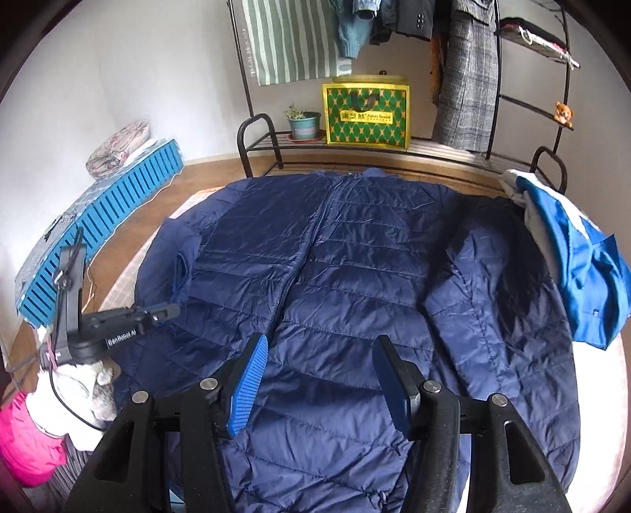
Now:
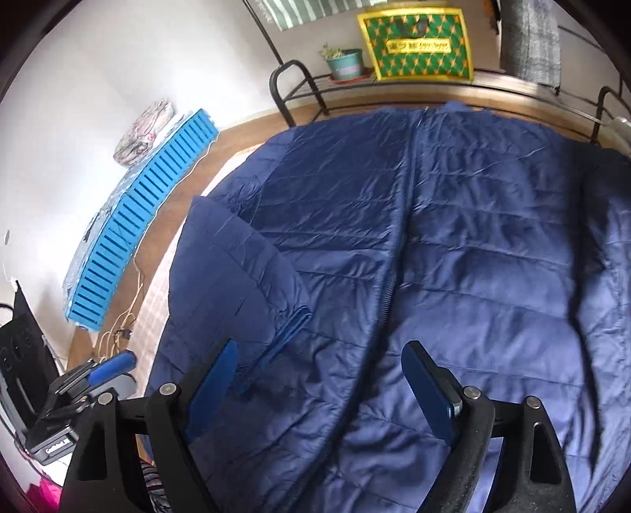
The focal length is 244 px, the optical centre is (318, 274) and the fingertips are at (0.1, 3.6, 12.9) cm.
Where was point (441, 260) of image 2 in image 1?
[323, 271]
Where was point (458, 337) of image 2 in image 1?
[327, 312]
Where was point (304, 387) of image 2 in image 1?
[230, 344]
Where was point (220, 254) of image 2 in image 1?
[182, 262]
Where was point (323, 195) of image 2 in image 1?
[259, 231]
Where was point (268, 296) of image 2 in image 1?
[211, 290]
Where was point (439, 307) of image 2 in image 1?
[315, 295]
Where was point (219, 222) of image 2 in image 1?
[185, 240]
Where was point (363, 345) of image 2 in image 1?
[269, 319]
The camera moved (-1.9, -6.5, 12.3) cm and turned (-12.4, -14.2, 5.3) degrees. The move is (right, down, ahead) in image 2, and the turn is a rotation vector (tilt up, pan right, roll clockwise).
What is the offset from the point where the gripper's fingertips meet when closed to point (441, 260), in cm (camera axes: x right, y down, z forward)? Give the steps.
Match in image 1: (323, 271)
Lens distortion: too large to triangulate
Depth ≈ 18.4 cm
Right of the camera ≈ 10.3 cm
Down from the camera ≈ -1.2 cm
From the fingertips = (right, down, depth) − fingertips = (10.3, -1.2, 18.4) − (0.1, 3.6, 12.9) = (10.2, -4.8, 5.5) cm
Between the fingers? no
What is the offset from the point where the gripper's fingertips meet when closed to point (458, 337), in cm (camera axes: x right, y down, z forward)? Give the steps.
Match in image 1: (327, 312)
Lens distortion: too large to triangulate
Depth ≈ 15.1 cm
Right of the camera ≈ 10.1 cm
Down from the camera ≈ 4.5 cm
From the fingertips = (right, down, depth) − fingertips = (10.1, 4.5, 15.1) − (0.1, 3.6, 12.9) = (10.0, 0.9, 2.2) cm
Between the fingers? no
